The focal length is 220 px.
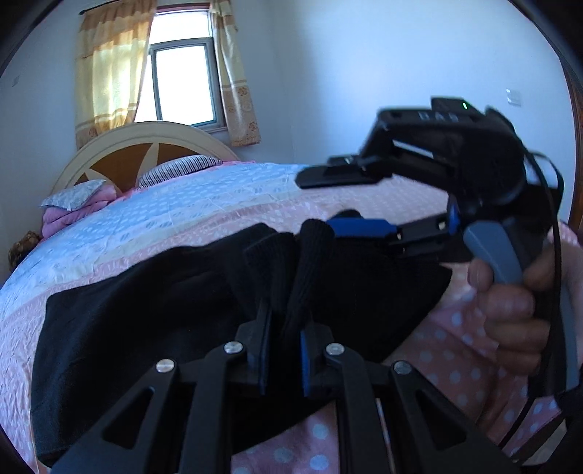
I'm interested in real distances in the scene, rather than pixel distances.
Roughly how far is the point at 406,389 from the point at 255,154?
2.087 meters

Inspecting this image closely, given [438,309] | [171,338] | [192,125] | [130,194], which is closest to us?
[171,338]

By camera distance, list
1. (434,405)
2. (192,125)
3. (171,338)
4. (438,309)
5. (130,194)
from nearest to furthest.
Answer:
1. (434,405)
2. (171,338)
3. (438,309)
4. (130,194)
5. (192,125)

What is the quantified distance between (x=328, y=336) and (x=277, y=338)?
0.084 feet

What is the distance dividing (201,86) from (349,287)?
2149mm

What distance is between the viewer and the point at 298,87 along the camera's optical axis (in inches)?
64.81

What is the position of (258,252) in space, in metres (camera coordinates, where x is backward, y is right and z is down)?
(-0.125, -0.015, 0.002)

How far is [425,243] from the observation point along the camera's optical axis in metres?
0.145

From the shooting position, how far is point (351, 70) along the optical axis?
1164mm

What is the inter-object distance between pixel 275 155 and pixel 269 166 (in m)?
1.238

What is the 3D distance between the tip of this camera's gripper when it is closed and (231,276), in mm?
43

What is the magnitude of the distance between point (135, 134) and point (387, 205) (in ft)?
5.837

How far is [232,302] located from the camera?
140 millimetres

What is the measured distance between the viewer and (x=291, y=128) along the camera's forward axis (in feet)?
6.486

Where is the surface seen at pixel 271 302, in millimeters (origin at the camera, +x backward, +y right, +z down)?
(-110, -7, 27)

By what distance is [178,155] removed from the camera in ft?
4.952

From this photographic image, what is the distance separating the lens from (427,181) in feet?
0.334

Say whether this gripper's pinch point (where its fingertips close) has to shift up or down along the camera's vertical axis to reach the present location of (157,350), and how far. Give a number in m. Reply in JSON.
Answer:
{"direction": "down", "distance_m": 0.027}

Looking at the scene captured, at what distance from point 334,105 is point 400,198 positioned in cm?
152.3

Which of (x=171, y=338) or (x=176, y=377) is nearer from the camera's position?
(x=176, y=377)

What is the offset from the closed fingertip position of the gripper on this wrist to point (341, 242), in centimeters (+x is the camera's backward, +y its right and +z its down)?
(-4.3, 4.5, -4.0)

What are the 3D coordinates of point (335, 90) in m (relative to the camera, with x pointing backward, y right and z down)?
(-1.368, 0.392, -1.216)

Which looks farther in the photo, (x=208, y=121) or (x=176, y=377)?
(x=208, y=121)

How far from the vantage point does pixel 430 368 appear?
10.9 cm

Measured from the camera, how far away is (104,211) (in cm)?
86.3

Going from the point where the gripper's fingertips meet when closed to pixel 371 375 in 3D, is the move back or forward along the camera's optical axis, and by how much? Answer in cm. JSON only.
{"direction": "back", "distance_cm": 6.7}

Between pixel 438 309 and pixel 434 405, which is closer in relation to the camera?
pixel 434 405
